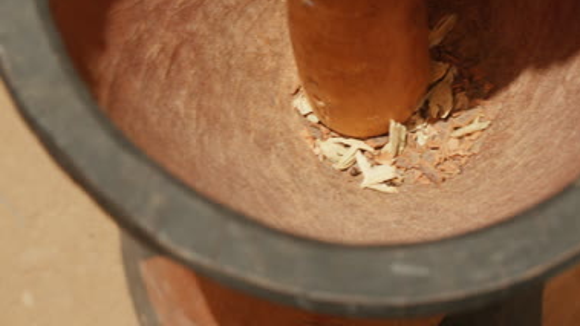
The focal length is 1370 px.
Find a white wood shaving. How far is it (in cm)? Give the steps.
Pixel: (375, 173)
Edges: (355, 158), (392, 179)
Size in pixels = sqrt((392 - 355)^2 + (179 - 158)^2) = 43 px
Real size ≈ 2.0 cm
Distance from the camera = focal length * real size / size in pixels = 1370 * 2.0 / 43 = 63.7 cm
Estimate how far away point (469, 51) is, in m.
0.675
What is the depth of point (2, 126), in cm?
79.4
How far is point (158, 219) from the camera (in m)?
0.483
